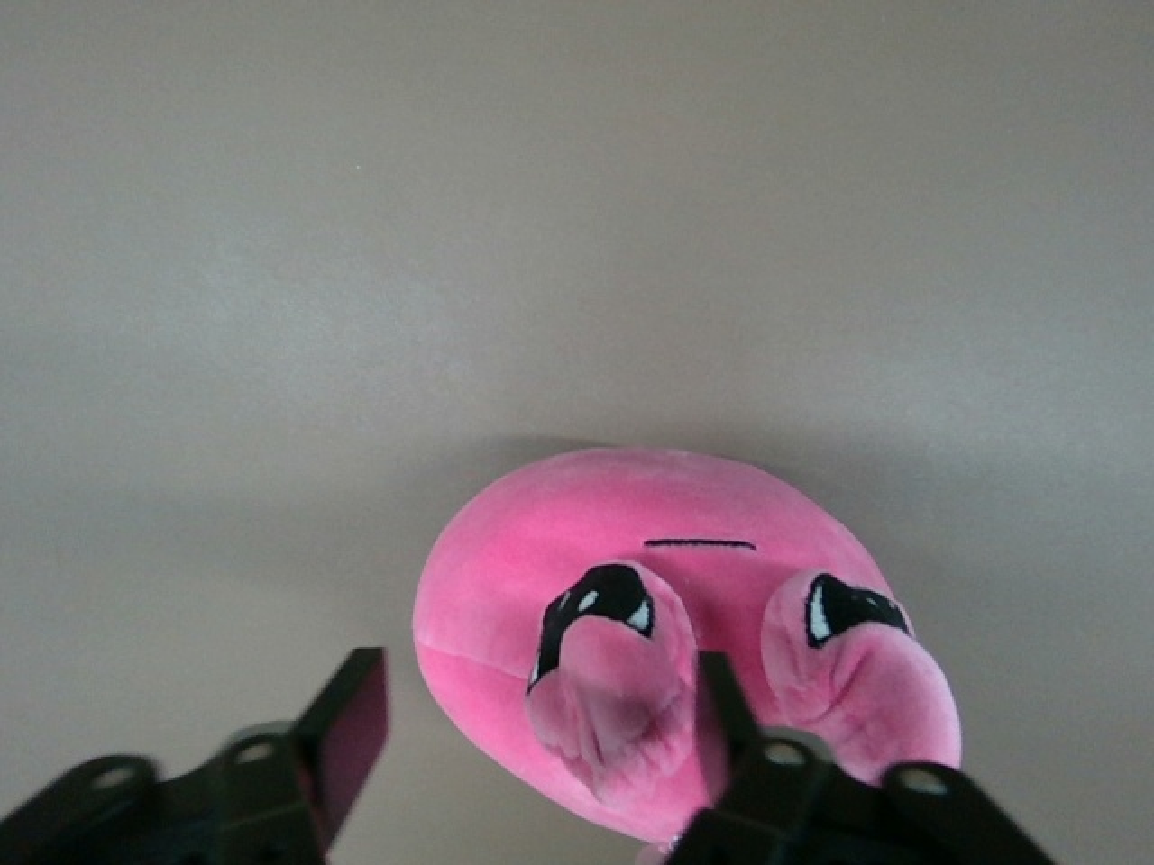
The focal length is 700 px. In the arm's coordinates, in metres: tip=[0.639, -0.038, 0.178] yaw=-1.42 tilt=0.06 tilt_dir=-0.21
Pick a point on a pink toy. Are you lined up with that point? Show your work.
Pink toy: at (631, 530)
Spot straight below the gripper: (541, 684)
Error right in the picture ≈ 0.028 m
Error up in the picture ≈ 0.032 m
Picture right, in the arm's axes = (cos(yaw), sin(yaw)) = (cos(-1.42), sin(-1.42)) = (0.150, -0.989)
Picture up, in the arm's axes = (-sin(yaw), cos(yaw)) = (0.989, 0.150)
Move = error right * picture right + error up * picture up = 0.028 * (0.150, -0.989) + 0.032 * (0.989, 0.150) = (0.036, -0.023) m
New position = tip + move = (0.639, -0.038) + (0.036, -0.023) = (0.675, -0.061) m
Length of the move = sqrt(0.036^2 + (-0.023)^2) = 0.043 m
Lined up (within 0.02 m)? 0.043 >= 0.02, so no
